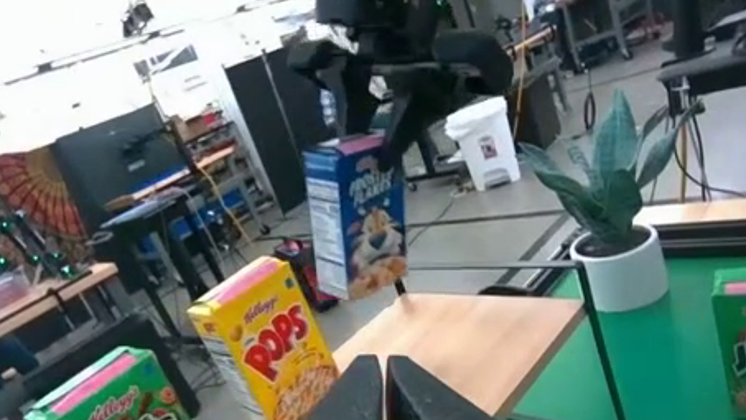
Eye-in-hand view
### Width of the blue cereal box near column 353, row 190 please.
It measures about 3.1 inches.

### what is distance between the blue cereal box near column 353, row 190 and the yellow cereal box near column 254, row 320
Approximately 5.0 inches.

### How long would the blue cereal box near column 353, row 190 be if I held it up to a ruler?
Maybe 5.2 inches.

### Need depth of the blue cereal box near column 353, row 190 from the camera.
Close to 16.3 inches.

